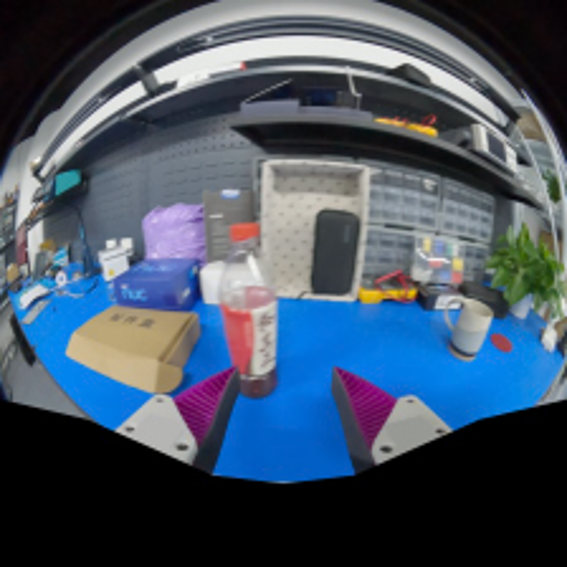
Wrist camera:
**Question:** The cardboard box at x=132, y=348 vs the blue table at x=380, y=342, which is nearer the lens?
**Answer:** the cardboard box

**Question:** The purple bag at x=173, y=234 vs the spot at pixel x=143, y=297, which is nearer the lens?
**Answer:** the spot at pixel x=143, y=297

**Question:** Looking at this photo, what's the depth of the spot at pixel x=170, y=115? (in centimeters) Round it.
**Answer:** roughly 63 centimeters

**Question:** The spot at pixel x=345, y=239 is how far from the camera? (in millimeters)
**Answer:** roughly 509 millimeters

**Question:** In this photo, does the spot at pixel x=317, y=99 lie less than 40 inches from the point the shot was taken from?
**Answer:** yes

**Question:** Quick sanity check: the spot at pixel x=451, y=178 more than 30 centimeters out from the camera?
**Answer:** yes

